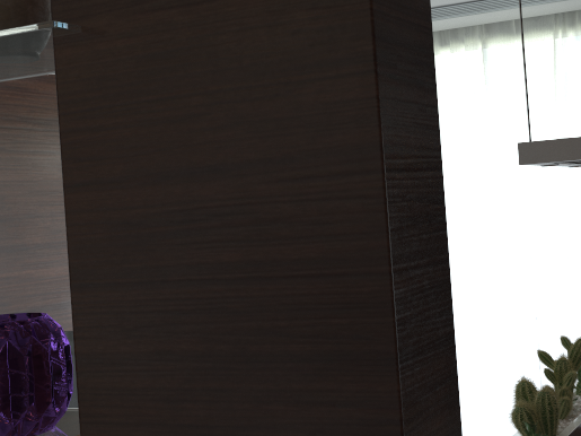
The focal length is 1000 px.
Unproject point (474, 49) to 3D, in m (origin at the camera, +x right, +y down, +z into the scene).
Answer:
(0.89, -0.82, 4.74)

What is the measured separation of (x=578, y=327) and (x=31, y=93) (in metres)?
2.82

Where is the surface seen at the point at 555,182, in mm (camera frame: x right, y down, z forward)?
(1261, -169, 4645)

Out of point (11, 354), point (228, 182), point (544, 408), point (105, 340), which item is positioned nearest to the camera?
point (228, 182)

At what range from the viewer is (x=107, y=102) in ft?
2.53

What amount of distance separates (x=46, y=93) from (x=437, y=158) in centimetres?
448

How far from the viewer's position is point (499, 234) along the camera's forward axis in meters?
4.78

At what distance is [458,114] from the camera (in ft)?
15.8

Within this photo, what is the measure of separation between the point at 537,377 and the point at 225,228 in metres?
4.21

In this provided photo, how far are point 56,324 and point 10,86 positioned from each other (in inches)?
162

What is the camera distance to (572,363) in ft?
11.1

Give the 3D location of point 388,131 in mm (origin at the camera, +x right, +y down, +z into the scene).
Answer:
(66, -58, 669)

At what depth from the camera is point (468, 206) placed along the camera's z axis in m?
4.82

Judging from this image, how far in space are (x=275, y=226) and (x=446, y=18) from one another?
391 cm

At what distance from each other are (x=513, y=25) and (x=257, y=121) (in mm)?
4226

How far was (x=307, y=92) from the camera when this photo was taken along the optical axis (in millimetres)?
685

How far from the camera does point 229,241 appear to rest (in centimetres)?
72

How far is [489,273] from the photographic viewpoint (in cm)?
473

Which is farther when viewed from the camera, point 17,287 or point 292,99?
point 17,287

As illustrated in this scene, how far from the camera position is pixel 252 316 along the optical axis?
0.72 m

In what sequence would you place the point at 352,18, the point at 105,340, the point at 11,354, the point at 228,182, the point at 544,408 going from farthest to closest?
the point at 544,408 > the point at 11,354 > the point at 105,340 > the point at 228,182 > the point at 352,18

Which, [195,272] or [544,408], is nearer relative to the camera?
[195,272]

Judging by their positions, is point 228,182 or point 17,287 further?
point 17,287
